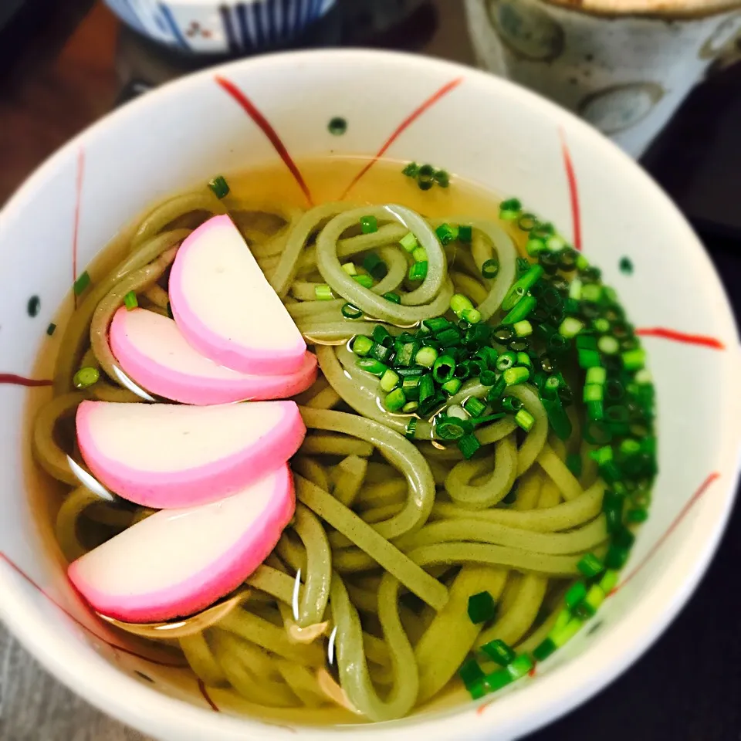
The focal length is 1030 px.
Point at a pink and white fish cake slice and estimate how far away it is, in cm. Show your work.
Position in the image: (186, 448)
Edges: (81, 452), (302, 440)
Apparent size = sqrt((302 - 81)**2 + (452 - 440)**2) = 221 px
Actual size ~ 5.0 cm
Distance from the camera = focal length * actual size / apparent size = 1030 * 5.0 / 221 = 23.3 cm
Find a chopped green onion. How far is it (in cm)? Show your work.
Position in the image: (522, 286)
Edges: (502, 308), (539, 265)
Apparent size = sqrt((539 - 502)**2 + (308 - 265)**2) = 57 px
Actual size ~ 1.4 cm
Distance from the camera = focal length * actual size / apparent size = 1030 * 1.4 / 57 = 25.3 cm
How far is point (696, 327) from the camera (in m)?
0.228
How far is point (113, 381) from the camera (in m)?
0.251
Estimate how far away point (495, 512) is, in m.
0.237
